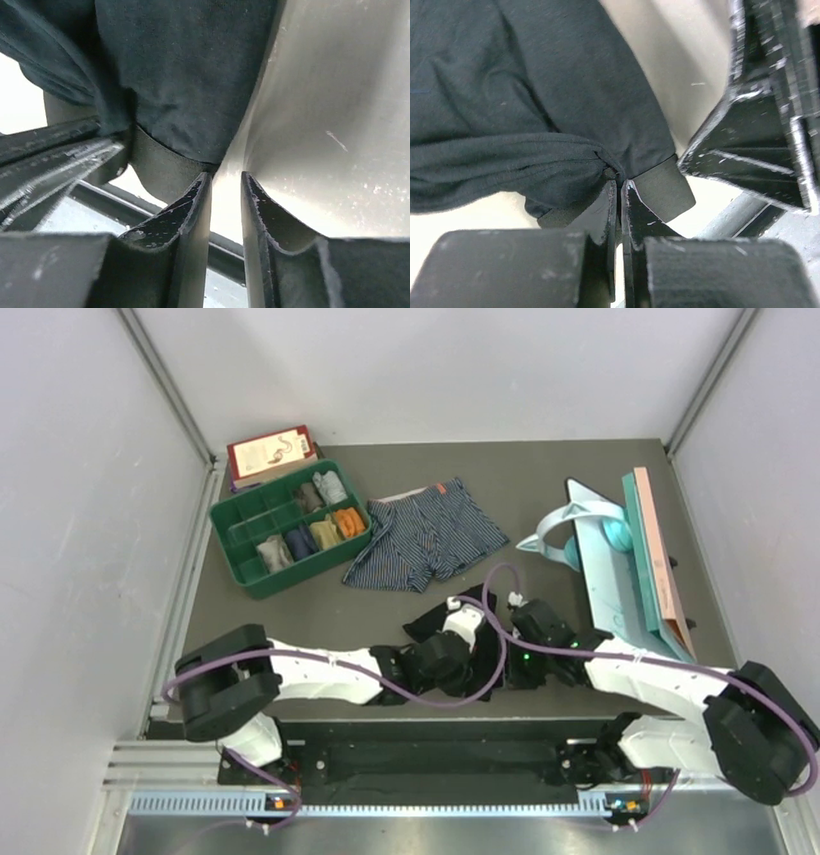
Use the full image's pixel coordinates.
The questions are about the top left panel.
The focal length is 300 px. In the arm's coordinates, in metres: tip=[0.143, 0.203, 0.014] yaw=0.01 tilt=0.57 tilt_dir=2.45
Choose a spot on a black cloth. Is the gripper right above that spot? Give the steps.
Black cloth: pixel (188, 51)
Spot straight below the gripper: (232, 170)
Gap right in the image ~ -0.014 m
Gap up in the image ~ 0.062 m
Image right, in the arm's axes = (cos(yaw), sin(yaw)) = (cos(0.01), sin(0.01)) = (1.000, 0.010)
Image up, in the arm's axes = (-sin(yaw), cos(yaw)) = (-0.010, 1.000)
Move = gap right * image right + gap up * image up = -0.014 * (1.000, 0.010) + 0.062 * (-0.010, 1.000) = (-0.015, 0.062) m
Goal = tip + move = (0.143, 0.203) + (-0.015, 0.062) = (0.128, 0.265) m
Distance to move = sqrt((-0.015)**2 + 0.062**2) = 0.064 m
Lined up (within 0.02 m)? 0.064 >= 0.02, so no
